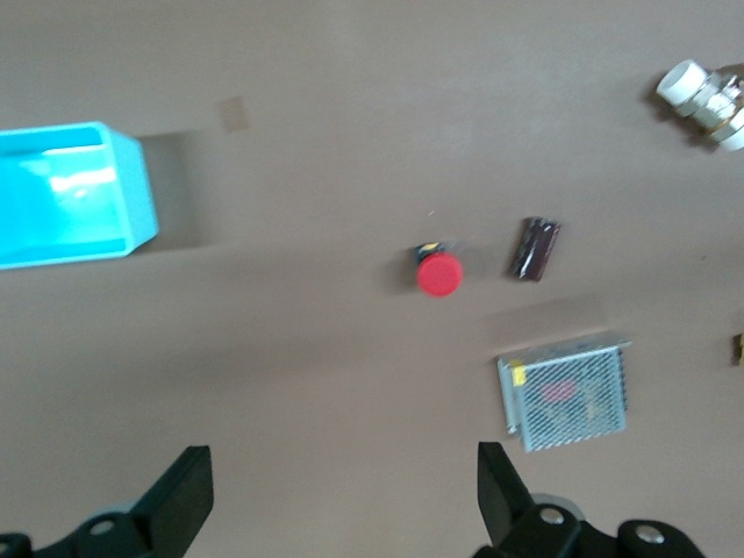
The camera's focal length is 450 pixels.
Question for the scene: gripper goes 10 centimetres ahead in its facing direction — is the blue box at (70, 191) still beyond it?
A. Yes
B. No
A
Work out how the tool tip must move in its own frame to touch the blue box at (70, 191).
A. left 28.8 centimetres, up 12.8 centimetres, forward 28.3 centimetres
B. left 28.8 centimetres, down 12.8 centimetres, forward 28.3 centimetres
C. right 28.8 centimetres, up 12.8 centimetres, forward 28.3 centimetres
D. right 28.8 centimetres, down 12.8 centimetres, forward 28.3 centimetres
A
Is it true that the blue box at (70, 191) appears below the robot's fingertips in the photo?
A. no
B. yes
A
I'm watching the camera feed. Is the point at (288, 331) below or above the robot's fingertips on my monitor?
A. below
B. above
B
